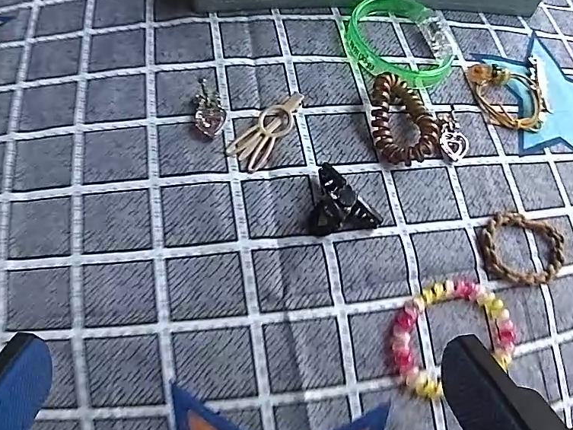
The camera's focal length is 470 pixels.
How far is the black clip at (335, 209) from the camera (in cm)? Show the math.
Actual span ≈ 3.0 cm
Edge pixels: (312, 233), (354, 191)
Span in the image = √((354 − 312)² + (233 − 191)²) = 59 px
Distance from the camera = focal length × actual span / span in the image = 470 × 3.0 / 59 = 23.9 cm
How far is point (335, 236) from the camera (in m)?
0.242
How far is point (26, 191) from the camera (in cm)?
24.2
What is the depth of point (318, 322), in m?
0.222
